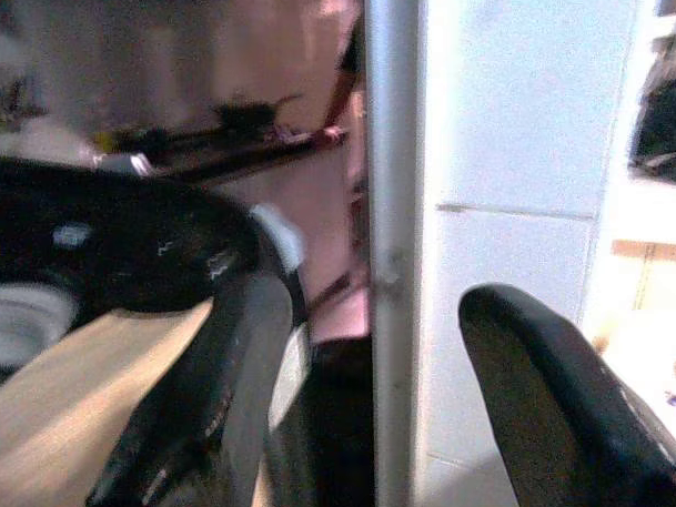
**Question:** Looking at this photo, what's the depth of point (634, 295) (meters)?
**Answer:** 0.471 m.

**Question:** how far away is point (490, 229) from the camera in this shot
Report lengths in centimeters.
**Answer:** 37.9 cm.

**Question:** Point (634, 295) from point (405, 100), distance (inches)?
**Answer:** 12.8 in.

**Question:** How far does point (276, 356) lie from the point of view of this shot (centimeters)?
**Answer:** 9.4 cm.

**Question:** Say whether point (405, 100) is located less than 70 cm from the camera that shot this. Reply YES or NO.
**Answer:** YES.

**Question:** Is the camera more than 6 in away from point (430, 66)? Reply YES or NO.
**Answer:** YES.

